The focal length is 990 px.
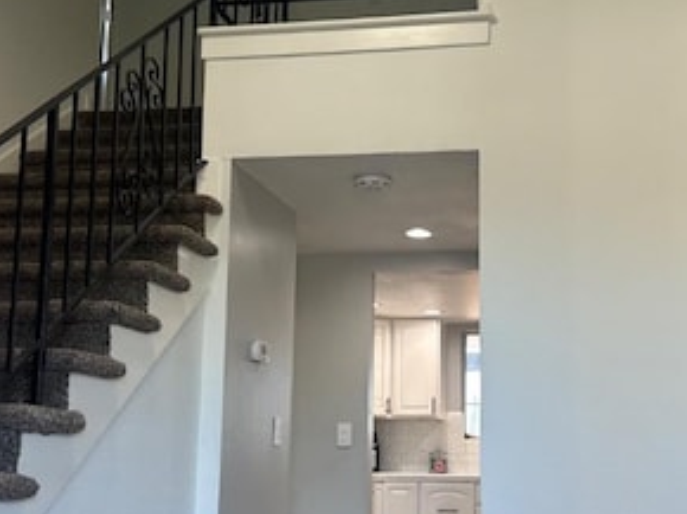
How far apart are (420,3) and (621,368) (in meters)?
3.82

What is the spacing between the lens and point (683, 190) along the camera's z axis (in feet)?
11.6

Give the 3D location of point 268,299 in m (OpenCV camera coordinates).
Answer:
(-0.32, 0.19, 4.38)

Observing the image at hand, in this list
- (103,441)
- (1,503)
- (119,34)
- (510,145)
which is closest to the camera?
(1,503)

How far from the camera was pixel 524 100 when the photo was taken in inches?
147

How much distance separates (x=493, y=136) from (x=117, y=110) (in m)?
1.40

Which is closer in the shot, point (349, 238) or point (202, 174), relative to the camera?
point (202, 174)

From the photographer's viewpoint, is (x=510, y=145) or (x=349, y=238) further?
(x=349, y=238)

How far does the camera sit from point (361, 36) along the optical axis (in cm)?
394

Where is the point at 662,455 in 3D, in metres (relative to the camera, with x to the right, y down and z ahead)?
(1.11, 0.69, 3.37)

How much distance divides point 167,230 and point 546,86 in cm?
151

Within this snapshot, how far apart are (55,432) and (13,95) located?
238 centimetres

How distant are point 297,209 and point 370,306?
3.75ft

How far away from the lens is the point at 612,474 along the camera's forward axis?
11.1 feet

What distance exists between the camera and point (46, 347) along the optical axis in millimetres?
2909

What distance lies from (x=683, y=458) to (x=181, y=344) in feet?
6.08

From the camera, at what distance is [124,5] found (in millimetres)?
6542

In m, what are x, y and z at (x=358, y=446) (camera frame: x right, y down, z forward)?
(0.09, 1.09, 5.65)

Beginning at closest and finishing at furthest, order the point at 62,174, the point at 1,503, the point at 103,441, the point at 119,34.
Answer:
the point at 1,503 < the point at 103,441 < the point at 62,174 < the point at 119,34

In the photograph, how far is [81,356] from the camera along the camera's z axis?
2.98 metres

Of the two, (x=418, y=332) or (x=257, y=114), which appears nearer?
(x=257, y=114)

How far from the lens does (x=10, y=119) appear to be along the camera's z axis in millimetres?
4717

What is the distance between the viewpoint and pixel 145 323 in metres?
3.39
